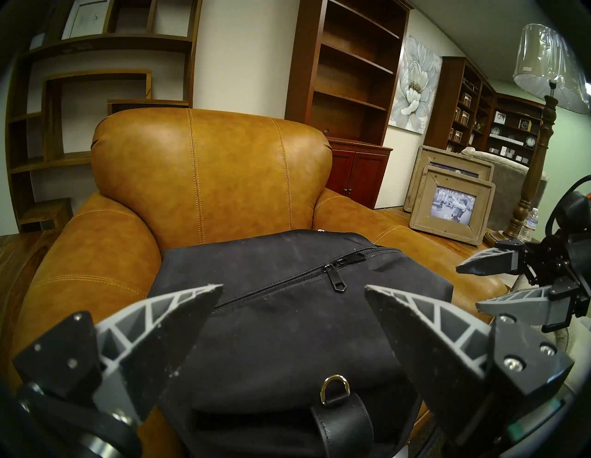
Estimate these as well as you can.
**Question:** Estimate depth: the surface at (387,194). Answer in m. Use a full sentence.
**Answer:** The surface at (387,194) has a depth from the camera of 2.8 metres.

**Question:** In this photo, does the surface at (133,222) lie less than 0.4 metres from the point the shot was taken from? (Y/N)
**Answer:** N.

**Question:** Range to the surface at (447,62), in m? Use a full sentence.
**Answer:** The picture puts the surface at (447,62) at a depth of 2.2 metres.

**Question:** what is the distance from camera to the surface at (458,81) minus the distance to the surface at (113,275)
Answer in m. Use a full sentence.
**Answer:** The depth offset of the surface at (458,81) relative to the surface at (113,275) is 1.9 metres.

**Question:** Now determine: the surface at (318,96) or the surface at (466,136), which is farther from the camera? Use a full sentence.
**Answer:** From the camera's viewpoint, the farther of the surface at (318,96) and the surface at (466,136) is the surface at (466,136).

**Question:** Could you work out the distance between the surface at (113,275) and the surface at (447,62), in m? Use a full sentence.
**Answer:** Taking depth into account, the surface at (113,275) and the surface at (447,62) are 3.5 metres apart.

